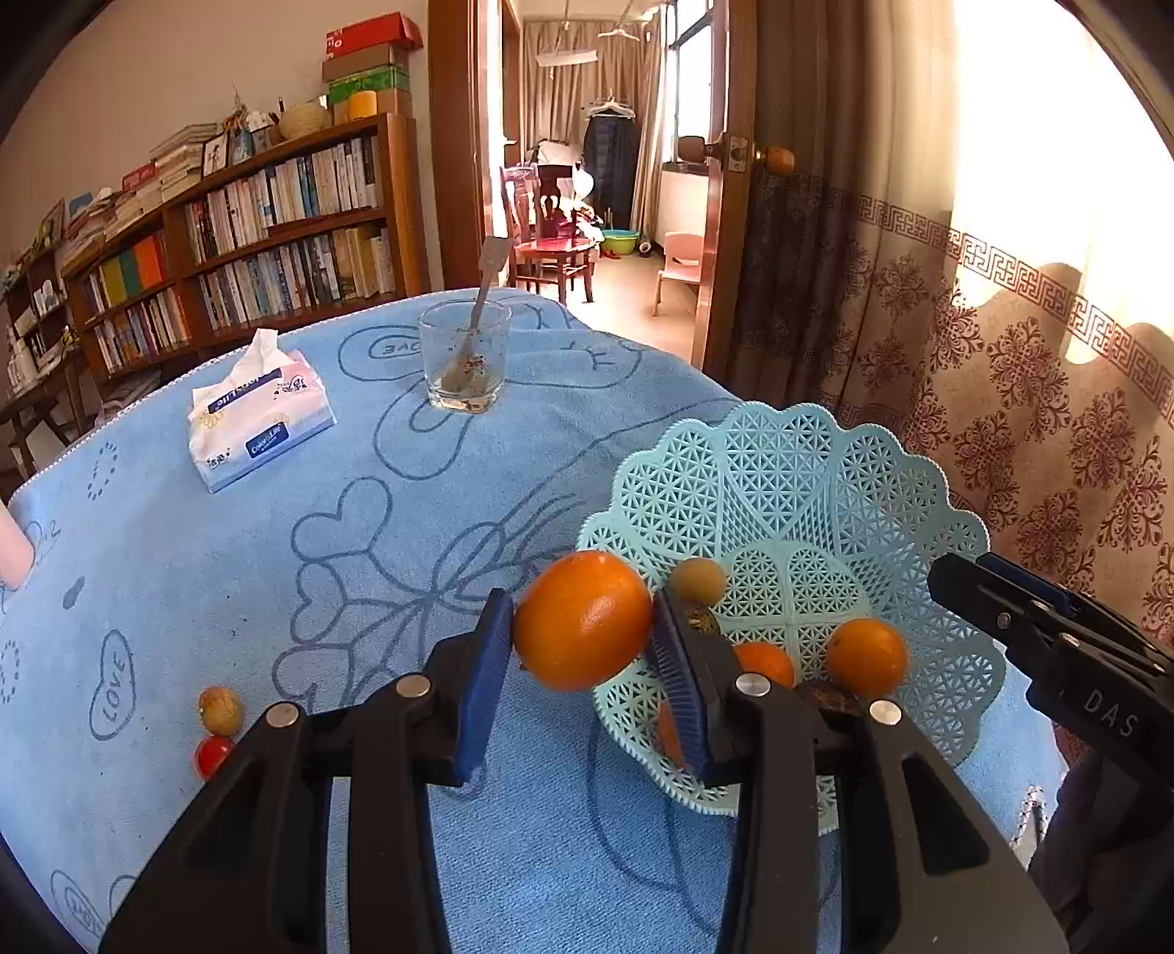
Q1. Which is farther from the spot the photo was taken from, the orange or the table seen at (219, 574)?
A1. The table is farther.

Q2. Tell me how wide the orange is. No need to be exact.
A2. Close to 4 cm.

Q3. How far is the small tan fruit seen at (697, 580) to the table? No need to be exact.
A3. Close to 29 cm.

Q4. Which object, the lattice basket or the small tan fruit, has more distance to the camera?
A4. The lattice basket is more distant.

